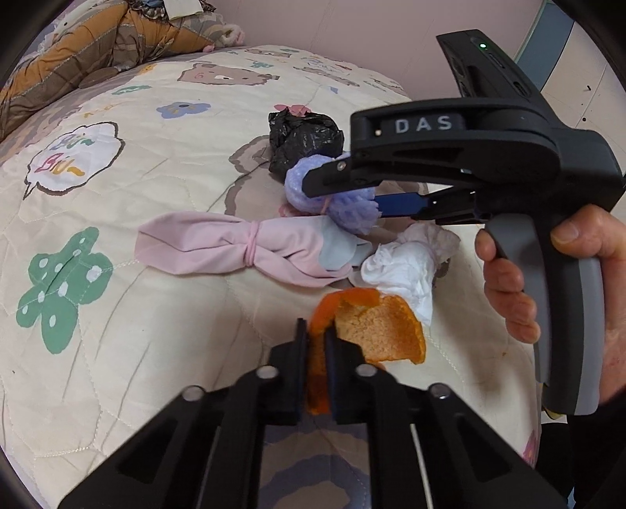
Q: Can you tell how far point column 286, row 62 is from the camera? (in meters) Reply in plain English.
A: The depth is 0.646 m.
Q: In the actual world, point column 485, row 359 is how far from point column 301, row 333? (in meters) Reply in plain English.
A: Straight line: 0.157 m.
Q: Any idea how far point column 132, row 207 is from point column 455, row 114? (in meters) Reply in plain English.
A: I'd say 0.207 m.
